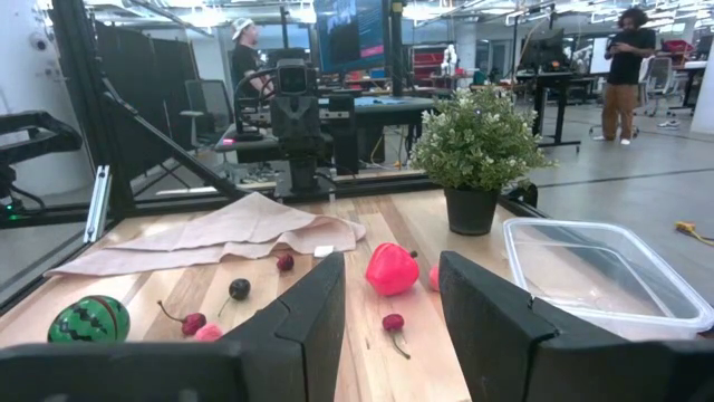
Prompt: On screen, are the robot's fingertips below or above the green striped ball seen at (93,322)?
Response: The robot's fingertips appear above the green striped ball seen at (93,322) in the photo.

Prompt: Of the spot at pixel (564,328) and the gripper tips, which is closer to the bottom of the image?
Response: The spot at pixel (564,328) is closer to the bottom edge than the gripper tips.

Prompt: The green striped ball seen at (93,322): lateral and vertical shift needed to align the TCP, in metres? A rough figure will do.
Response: Approximately 0.25 metres to the left and 0.16 metres down.

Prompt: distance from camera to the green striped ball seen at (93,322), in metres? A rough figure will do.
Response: 0.32 metres from the camera.

